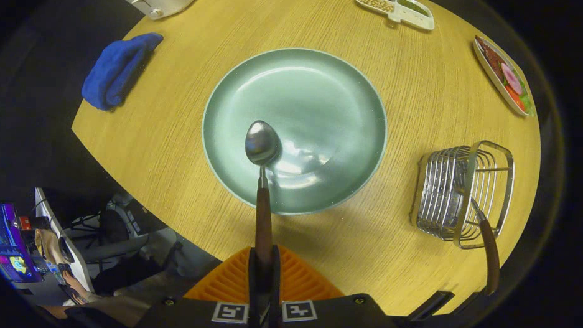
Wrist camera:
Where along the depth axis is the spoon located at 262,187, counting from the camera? Estimated at 7.3 inches.
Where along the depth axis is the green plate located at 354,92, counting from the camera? Estimated at 8.8 inches.
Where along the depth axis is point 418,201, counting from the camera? Estimated at 7.5 inches.
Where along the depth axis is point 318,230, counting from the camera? Estimated at 8.9 inches.
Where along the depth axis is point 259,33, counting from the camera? Estimated at 10.2 inches.
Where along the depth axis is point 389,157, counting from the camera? Estimated at 8.8 inches.
